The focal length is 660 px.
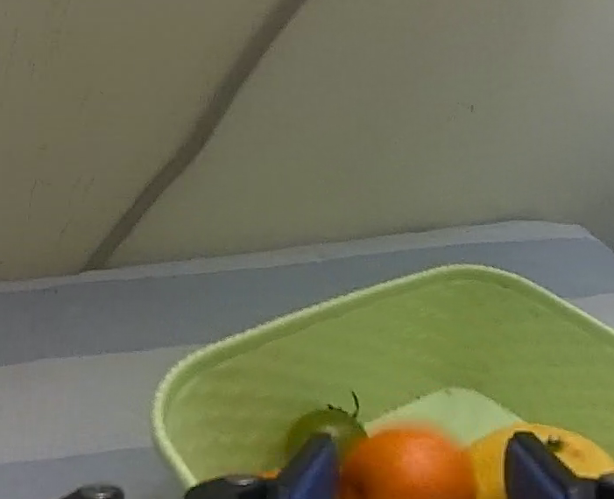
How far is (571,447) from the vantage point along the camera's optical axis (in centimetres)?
15.7

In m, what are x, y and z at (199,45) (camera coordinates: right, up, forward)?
(-0.053, 0.096, 0.298)

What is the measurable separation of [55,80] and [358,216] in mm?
195

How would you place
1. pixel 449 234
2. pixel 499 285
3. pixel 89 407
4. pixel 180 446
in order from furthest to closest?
pixel 449 234, pixel 499 285, pixel 89 407, pixel 180 446

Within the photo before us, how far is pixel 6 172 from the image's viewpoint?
289mm

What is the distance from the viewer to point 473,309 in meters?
0.26

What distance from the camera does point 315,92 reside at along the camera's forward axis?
13.19 inches

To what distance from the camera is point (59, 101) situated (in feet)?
0.93

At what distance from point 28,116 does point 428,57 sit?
213 mm

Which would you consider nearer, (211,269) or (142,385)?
(142,385)

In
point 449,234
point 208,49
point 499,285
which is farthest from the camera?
point 449,234

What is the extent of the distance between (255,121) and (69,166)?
0.10 m

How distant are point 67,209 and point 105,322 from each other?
0.211 feet

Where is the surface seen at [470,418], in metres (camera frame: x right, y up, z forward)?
(0.066, -0.069, 0.254)

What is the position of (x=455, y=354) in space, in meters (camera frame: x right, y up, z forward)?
(0.062, -0.044, 0.266)

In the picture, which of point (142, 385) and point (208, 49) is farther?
point (208, 49)

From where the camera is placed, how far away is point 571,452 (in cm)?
15.6

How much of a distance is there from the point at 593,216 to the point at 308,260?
0.26m

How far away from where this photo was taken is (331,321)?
0.22 m

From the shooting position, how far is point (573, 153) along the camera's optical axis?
0.44m

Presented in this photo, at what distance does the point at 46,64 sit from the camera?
27.2 centimetres

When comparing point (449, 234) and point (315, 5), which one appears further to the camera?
point (449, 234)

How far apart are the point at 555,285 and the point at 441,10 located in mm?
177
